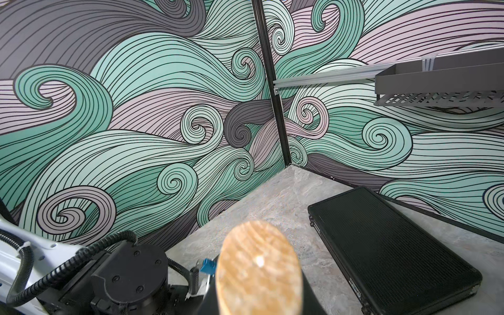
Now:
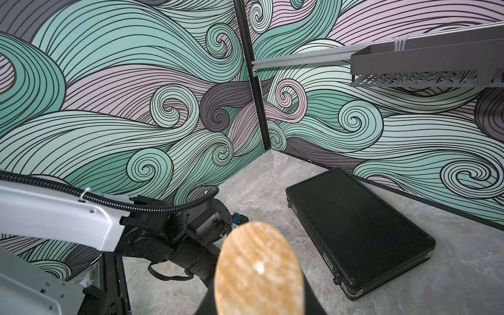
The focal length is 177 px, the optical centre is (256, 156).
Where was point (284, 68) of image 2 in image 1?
[305, 86]
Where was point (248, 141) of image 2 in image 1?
[268, 156]
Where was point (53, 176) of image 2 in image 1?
[96, 187]
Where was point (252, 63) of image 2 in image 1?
[274, 82]
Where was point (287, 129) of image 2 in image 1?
[308, 145]
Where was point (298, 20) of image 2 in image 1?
[319, 41]
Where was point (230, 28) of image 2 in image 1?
[253, 51]
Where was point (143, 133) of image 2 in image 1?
[173, 149]
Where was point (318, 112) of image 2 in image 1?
[340, 129]
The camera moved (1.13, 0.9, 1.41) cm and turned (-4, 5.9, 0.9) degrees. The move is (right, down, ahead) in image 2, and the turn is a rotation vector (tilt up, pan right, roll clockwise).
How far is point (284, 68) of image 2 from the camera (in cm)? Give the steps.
Same point in image 1: (305, 86)
Lens distortion: small, but non-square pixels can throw off triangulation
Depth by eye ≈ 72.1 cm
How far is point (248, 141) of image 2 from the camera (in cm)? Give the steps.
Same point in image 1: (268, 156)
Lens distortion: small
With the camera's turn undone = (268, 156) rotated by (4, -5.9, -0.9) degrees = (250, 144)
Shift in y = 144 − 141 = 3 px, too small to triangulate
Depth by eye ≈ 91.9 cm
